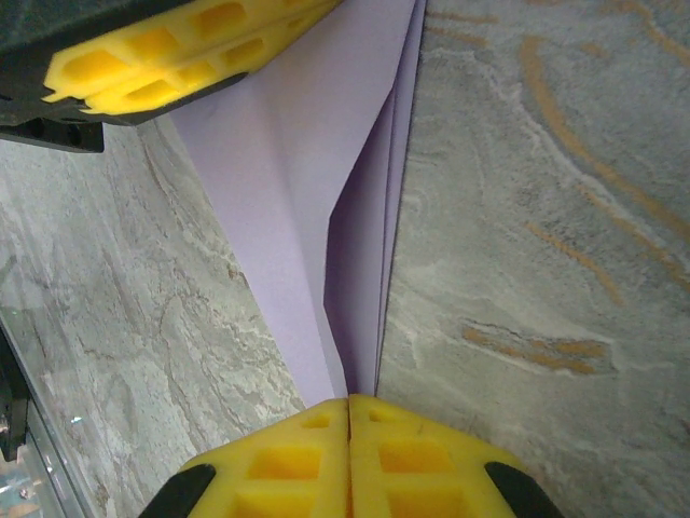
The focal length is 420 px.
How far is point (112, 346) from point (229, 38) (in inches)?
6.19

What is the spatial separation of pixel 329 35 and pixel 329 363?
2.90 inches

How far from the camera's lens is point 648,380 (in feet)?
0.20

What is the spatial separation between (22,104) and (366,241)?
69mm

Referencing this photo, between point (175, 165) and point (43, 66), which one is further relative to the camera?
point (175, 165)

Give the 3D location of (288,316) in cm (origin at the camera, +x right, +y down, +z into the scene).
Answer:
(-1.5, 1.5, 10.9)

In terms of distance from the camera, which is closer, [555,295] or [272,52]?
[555,295]

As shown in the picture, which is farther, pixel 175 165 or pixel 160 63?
pixel 175 165

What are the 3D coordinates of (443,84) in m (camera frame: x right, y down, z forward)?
(0.018, -0.032, 0.077)

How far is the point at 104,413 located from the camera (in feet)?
0.66

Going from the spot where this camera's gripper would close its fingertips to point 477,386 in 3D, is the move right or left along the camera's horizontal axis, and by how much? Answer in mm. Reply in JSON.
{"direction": "right", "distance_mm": 23}

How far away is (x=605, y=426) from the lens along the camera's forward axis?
64 millimetres

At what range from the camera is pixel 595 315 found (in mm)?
64

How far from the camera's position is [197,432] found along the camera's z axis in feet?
0.47

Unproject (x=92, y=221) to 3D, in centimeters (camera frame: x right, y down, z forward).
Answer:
(-11.7, -1.7, 19.3)

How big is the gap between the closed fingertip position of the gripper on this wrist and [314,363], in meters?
0.02

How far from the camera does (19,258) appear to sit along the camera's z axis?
11.07 inches

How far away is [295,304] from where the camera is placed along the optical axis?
10.6 cm

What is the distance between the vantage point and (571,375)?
67 millimetres

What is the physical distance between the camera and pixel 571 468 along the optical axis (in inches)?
2.66

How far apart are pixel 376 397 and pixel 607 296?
0.166ft

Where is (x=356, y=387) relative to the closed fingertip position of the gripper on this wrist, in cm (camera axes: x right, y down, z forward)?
(0.1, -0.7, 0.1)

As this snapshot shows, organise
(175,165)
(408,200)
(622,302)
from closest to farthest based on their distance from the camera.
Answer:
(622,302) < (408,200) < (175,165)

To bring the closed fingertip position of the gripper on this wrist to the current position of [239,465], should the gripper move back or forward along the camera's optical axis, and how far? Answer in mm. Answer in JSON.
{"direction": "back", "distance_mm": 29}

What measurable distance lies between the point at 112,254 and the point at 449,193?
157 mm

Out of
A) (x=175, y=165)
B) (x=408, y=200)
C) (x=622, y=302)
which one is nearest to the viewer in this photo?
(x=622, y=302)

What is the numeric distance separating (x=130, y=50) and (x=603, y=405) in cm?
9.6
